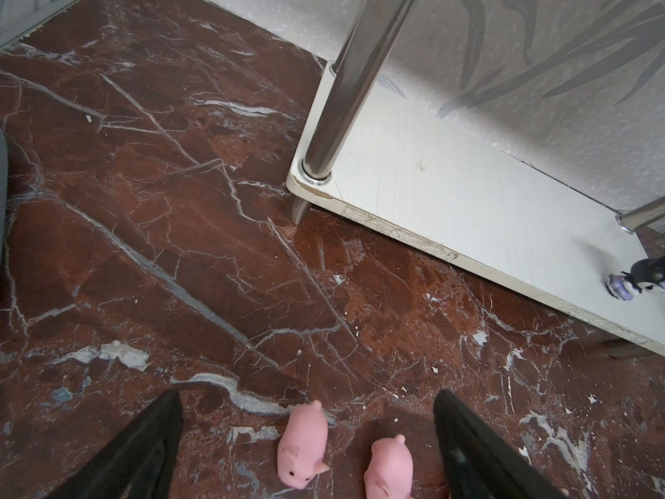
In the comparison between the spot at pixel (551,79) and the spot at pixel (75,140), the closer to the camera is the spot at pixel (75,140).
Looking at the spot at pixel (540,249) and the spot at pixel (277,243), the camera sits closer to the spot at pixel (277,243).
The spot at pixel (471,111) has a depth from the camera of 542 mm.
